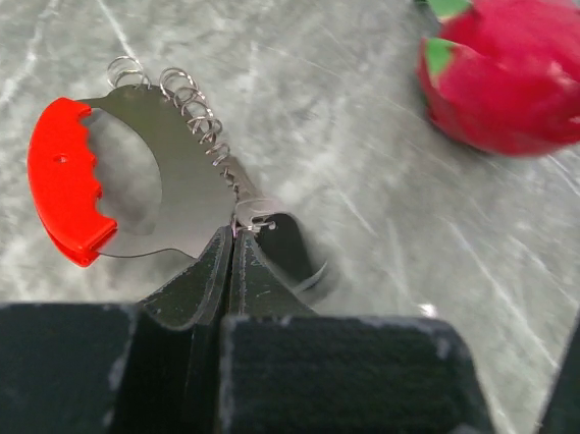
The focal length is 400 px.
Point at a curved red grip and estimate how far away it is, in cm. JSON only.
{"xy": [66, 190], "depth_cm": 17.4}
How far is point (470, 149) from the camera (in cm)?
26.9
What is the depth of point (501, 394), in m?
0.204
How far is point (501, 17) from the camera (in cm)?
20.3
